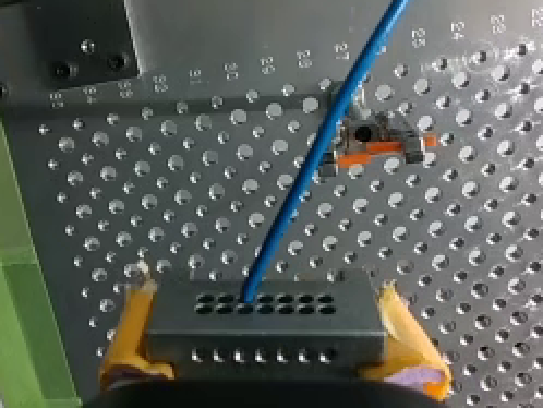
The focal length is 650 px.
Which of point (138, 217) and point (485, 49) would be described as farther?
point (138, 217)

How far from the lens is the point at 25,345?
0.41 m

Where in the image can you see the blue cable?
(315, 160)

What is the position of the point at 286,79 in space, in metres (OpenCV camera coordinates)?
(0.008, -0.067, 0.356)

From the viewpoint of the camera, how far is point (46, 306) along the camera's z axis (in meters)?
0.40

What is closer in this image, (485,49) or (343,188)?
(485,49)

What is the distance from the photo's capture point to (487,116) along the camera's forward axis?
35.5 centimetres

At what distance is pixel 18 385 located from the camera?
0.41 metres

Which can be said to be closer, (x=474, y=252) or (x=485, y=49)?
(x=485, y=49)

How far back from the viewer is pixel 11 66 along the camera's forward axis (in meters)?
0.36

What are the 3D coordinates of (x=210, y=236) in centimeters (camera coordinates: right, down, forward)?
(-3.6, 1.9, 38.1)

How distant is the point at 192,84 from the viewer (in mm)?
360

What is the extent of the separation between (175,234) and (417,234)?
0.457ft

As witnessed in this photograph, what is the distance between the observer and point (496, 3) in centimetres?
34.1

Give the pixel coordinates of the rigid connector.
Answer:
(264, 348)

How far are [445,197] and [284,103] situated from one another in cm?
10.4

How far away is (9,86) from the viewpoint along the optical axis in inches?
14.39

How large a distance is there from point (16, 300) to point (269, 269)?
6.20 inches

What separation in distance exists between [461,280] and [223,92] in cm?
17.3
